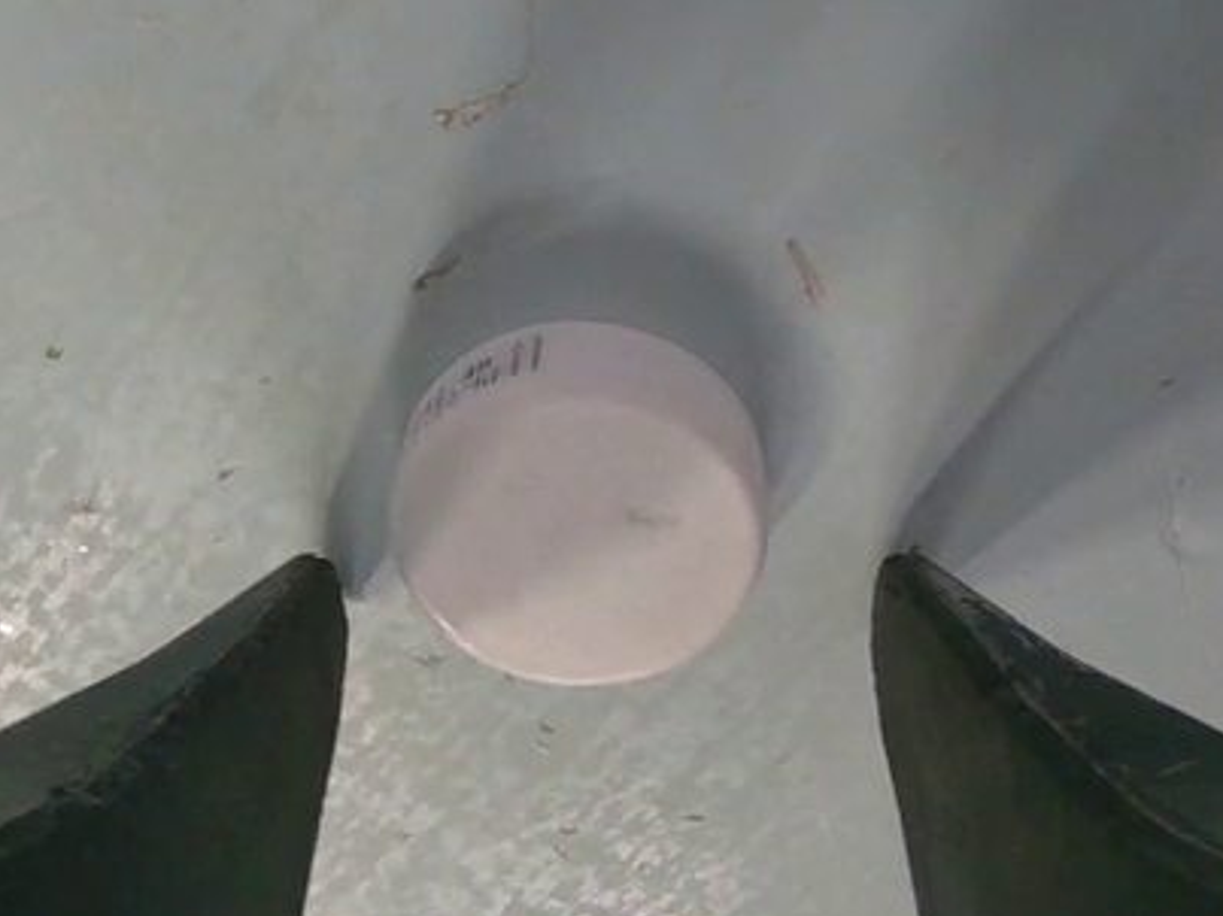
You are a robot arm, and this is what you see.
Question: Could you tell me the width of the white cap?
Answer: The span of the white cap from edge to edge is 3.8 cm.

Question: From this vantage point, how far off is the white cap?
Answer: From where the picture was taken, the white cap is about 12.9 cm away.

